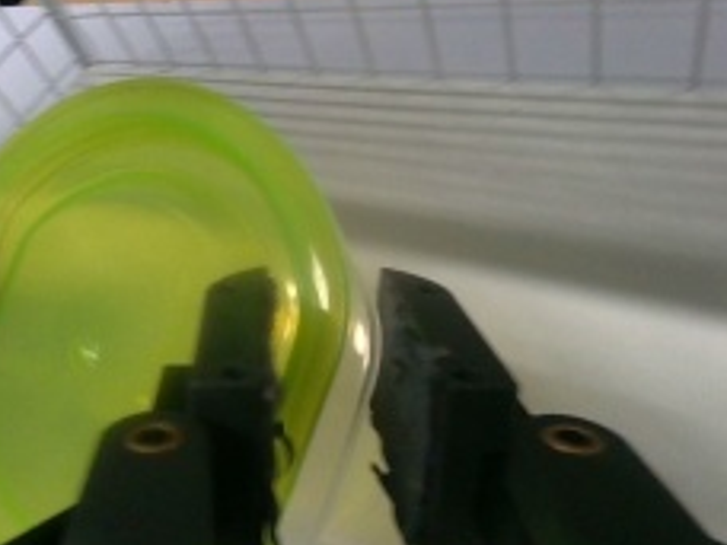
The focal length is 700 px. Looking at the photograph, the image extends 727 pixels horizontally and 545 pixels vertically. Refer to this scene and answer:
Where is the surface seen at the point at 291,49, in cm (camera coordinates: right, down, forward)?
(-2.9, -8.7, 27.4)

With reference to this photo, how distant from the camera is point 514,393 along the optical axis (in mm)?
77

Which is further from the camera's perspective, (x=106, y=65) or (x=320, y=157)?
(x=106, y=65)

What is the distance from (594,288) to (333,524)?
8.5cm

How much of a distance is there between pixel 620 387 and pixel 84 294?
0.117 meters

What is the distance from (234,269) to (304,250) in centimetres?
1.7

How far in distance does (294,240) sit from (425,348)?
34mm

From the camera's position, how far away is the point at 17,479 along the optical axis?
0.126 metres

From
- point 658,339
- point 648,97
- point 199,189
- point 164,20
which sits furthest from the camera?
point 164,20

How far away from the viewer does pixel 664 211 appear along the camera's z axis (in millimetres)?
187

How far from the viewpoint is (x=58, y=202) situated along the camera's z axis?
0.142m

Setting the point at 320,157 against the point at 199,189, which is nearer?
the point at 199,189

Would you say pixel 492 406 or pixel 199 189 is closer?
pixel 492 406

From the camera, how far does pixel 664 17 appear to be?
215 mm

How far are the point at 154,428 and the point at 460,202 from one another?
0.150m

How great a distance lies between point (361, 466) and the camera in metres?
0.168

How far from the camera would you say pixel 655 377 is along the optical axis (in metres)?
0.161

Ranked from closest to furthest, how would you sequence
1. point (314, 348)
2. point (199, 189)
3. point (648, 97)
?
point (314, 348) < point (199, 189) < point (648, 97)

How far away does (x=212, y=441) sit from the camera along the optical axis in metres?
0.073

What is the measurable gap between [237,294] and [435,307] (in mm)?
27

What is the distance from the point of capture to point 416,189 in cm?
21.5

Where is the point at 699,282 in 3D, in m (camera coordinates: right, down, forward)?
(0.076, 0.002, 0.172)

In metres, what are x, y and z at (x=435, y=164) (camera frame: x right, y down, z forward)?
(0.021, -0.033, 0.220)
